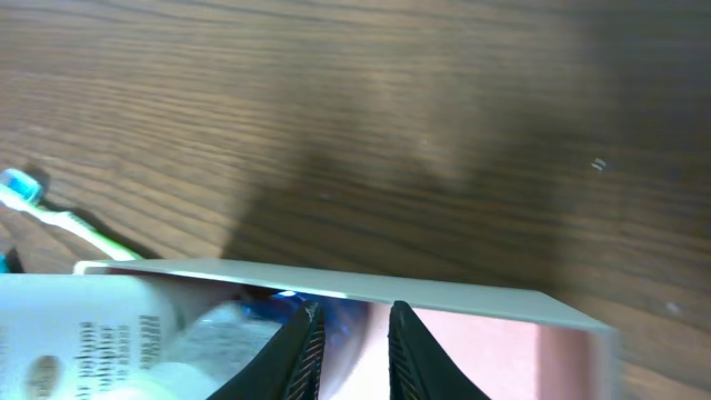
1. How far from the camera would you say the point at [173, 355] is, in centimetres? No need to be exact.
Estimated at 12 centimetres.
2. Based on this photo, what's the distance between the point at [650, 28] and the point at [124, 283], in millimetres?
Close to 270 millimetres.
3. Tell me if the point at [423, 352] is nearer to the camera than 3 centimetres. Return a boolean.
False
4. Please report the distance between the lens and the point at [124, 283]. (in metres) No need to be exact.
Approximately 0.13 metres.
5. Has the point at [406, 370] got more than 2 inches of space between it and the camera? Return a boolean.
True
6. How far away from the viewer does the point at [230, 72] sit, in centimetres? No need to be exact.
Roughly 25 centimetres from the viewpoint.
